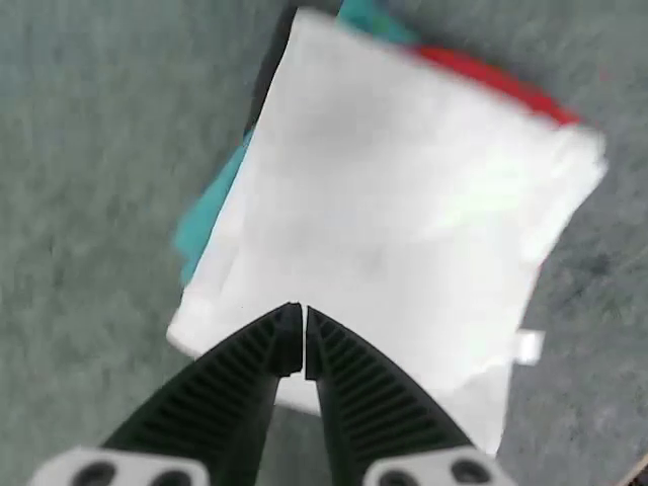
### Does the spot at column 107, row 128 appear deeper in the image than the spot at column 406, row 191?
Yes

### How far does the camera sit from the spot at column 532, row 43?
258 mm

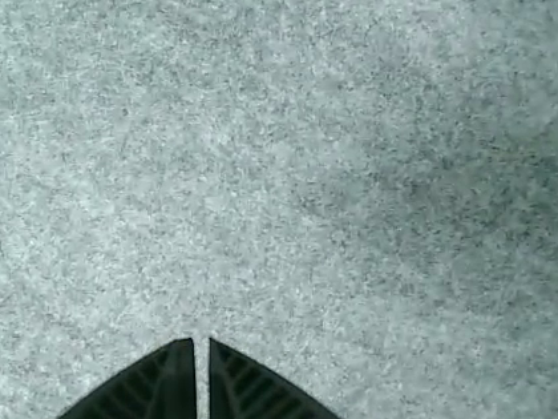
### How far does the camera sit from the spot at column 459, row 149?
234 mm

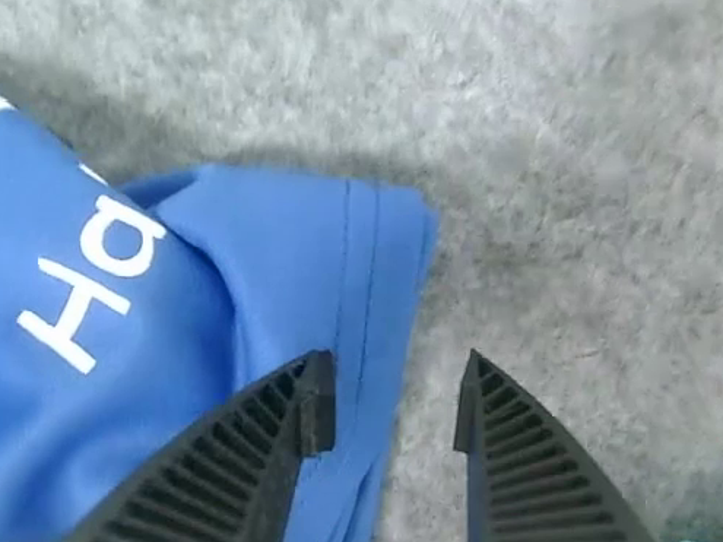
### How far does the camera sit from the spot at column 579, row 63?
159 mm

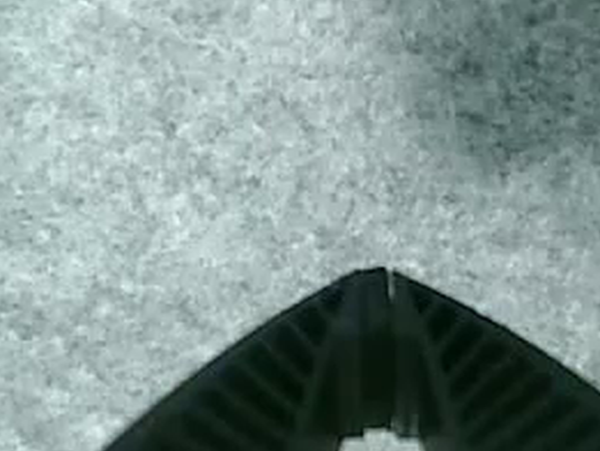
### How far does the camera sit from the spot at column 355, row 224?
149 mm

